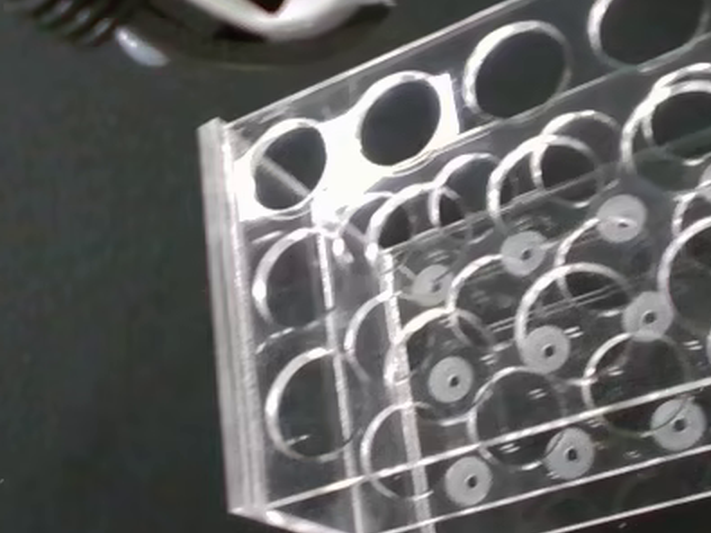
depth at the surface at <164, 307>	31.1 cm
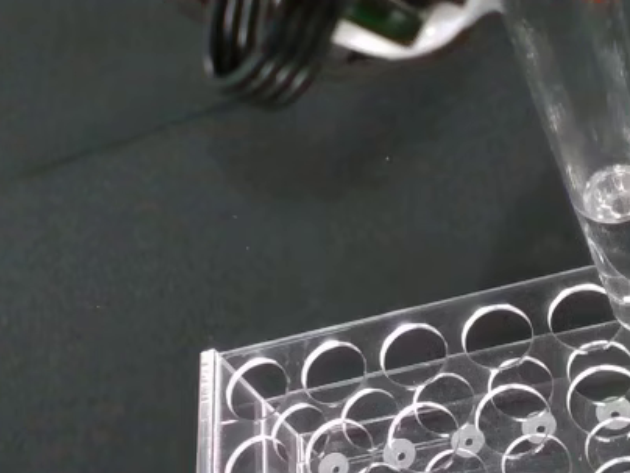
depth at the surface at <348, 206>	39.3 cm
